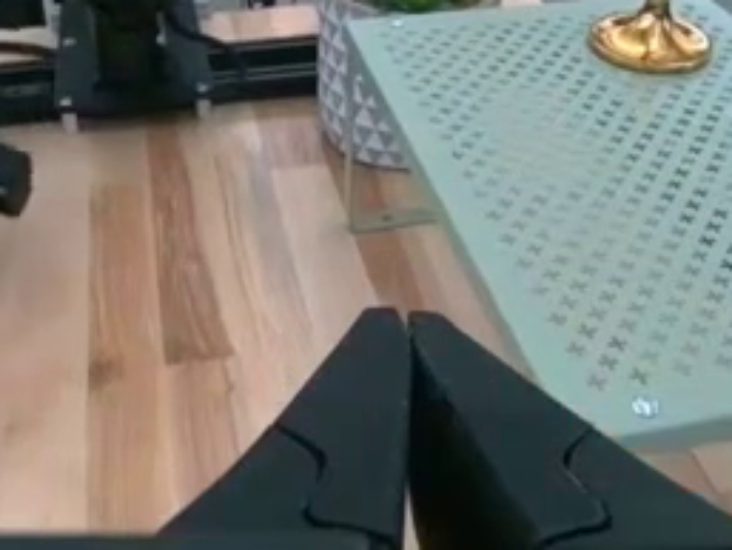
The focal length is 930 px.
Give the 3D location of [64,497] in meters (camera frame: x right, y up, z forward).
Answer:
(-0.148, -0.108, 0.458)

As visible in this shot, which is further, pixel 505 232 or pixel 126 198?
pixel 126 198

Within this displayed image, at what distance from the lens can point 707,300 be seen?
1.160 feet

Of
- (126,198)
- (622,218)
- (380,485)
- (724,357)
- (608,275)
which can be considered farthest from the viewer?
(126,198)

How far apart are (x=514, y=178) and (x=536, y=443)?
34.9cm

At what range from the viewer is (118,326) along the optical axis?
1.802 feet

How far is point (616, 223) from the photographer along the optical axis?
0.389 meters

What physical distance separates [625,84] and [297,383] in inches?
9.39

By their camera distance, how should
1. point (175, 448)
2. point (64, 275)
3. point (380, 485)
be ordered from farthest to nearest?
point (64, 275), point (175, 448), point (380, 485)

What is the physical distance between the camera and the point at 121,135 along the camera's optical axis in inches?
27.91

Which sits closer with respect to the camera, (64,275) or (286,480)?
(286,480)

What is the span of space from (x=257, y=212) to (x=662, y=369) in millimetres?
367

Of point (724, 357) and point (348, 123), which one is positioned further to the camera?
point (348, 123)

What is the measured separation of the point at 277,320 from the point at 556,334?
0.255m

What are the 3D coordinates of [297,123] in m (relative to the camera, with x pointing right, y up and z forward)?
(-0.055, 0.120, 0.728)

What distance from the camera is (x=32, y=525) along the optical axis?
44.4cm

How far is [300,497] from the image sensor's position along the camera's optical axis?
6.5cm

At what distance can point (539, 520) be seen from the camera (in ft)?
0.205

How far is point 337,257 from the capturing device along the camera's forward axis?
60.6 centimetres

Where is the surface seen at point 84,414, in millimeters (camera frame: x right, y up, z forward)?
(-151, -74, 497)

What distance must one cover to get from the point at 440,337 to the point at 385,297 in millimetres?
482

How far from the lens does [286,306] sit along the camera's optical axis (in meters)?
0.568

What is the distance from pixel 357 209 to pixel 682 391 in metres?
0.356
